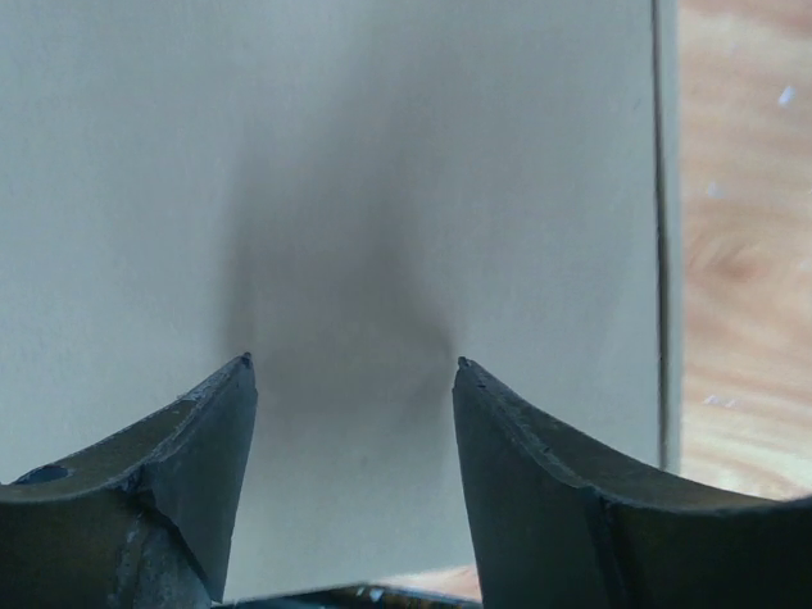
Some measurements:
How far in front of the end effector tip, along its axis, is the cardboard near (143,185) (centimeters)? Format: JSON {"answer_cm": 8.3}
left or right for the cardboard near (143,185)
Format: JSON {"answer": "left"}
